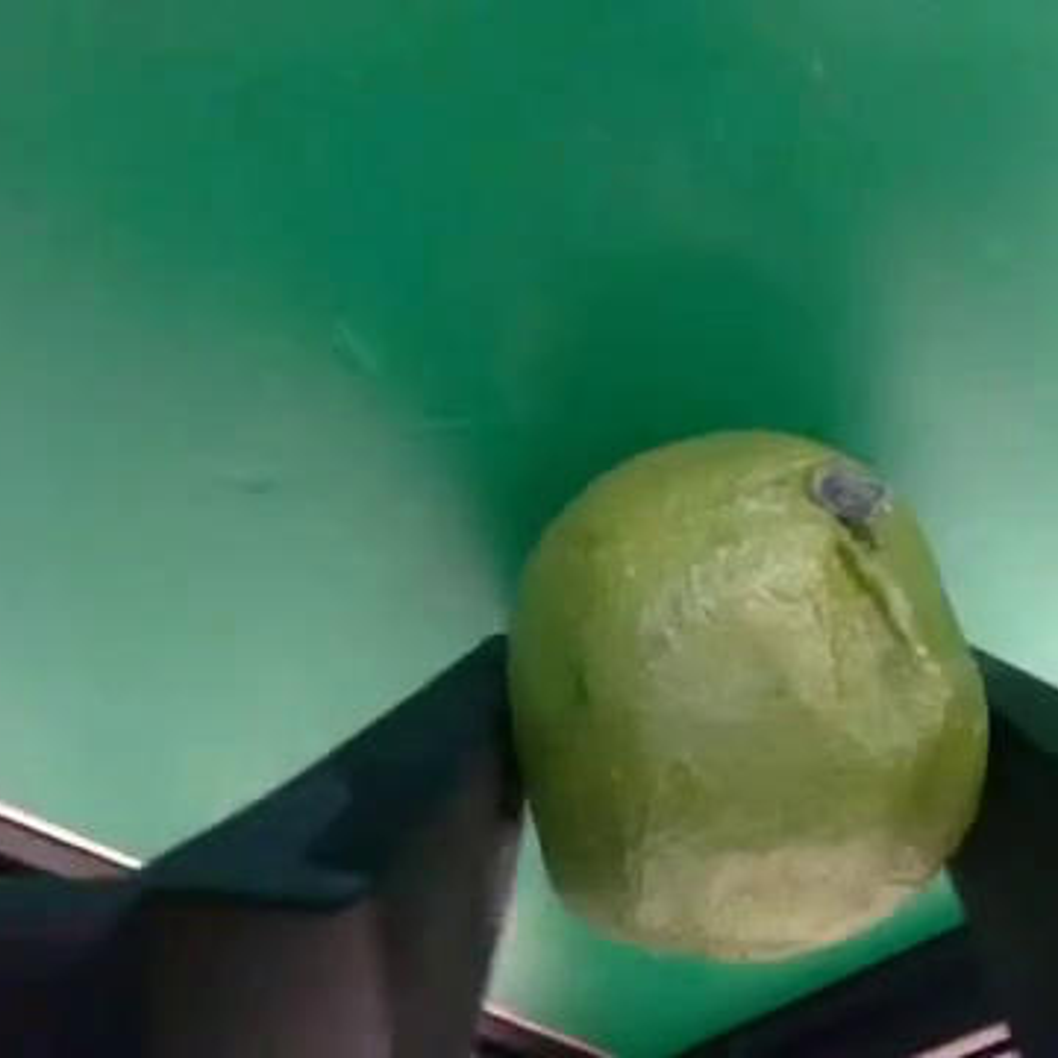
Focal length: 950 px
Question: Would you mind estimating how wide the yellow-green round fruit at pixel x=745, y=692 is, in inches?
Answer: 1.6 in

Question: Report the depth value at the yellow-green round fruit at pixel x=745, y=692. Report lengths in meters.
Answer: 0.079 m

